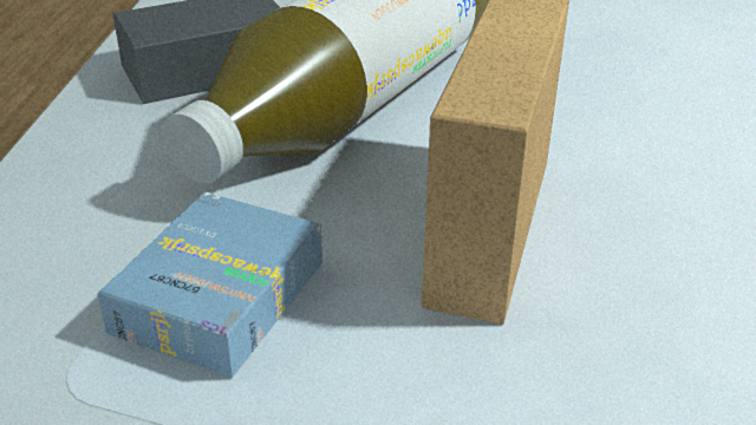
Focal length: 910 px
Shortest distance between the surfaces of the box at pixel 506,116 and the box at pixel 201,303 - 4.2 centimeters
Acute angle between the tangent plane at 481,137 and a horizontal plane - 90 degrees
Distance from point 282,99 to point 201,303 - 10.2 centimeters
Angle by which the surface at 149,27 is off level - 0 degrees
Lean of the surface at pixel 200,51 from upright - 0 degrees
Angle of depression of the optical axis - 36 degrees
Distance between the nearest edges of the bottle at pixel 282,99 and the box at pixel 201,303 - 0.7 centimeters
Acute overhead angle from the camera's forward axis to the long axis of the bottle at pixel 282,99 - 33 degrees
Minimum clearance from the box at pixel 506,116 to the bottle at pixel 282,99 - 4.4 centimeters
